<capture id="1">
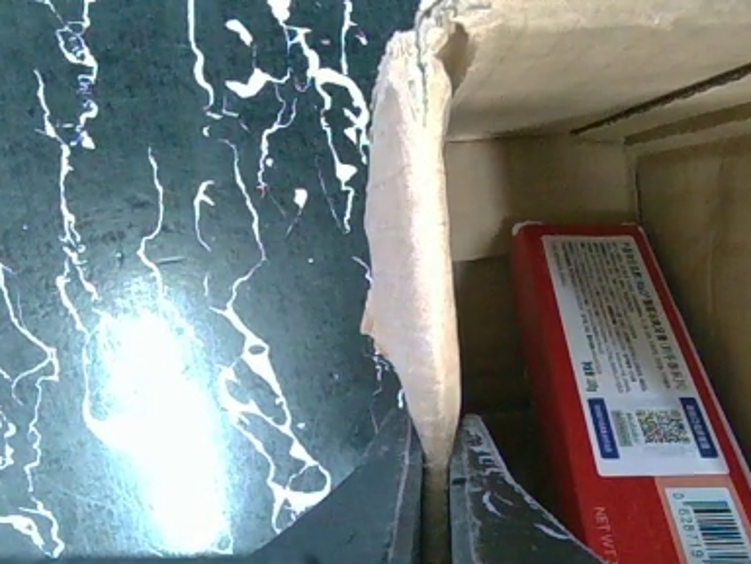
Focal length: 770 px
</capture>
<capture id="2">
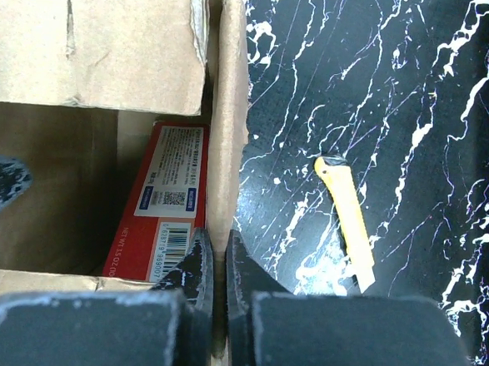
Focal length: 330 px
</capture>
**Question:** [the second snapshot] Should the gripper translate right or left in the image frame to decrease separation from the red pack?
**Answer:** left

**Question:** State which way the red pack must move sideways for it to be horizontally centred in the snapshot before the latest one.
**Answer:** left

